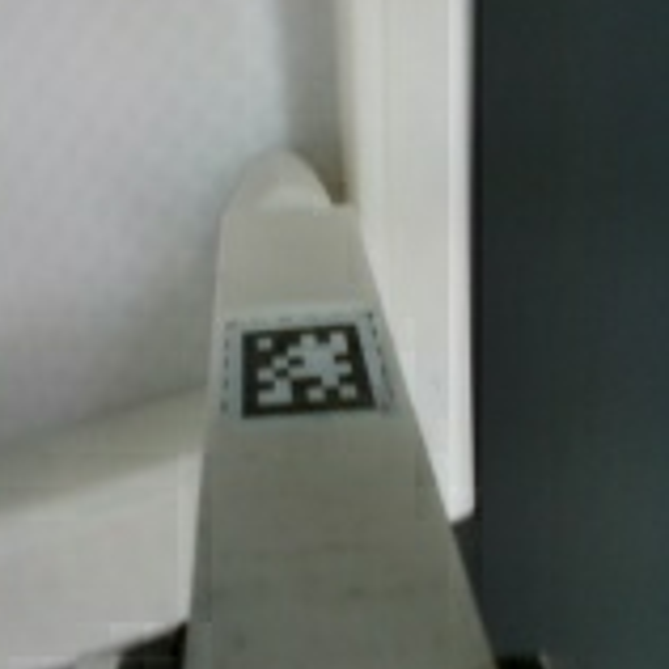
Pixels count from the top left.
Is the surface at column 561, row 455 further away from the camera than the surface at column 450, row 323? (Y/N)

Y

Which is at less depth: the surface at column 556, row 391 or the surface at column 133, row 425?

The surface at column 133, row 425

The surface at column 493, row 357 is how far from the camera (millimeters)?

213 mm

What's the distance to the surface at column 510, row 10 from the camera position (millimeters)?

192 mm

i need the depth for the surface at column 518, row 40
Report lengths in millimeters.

195 mm

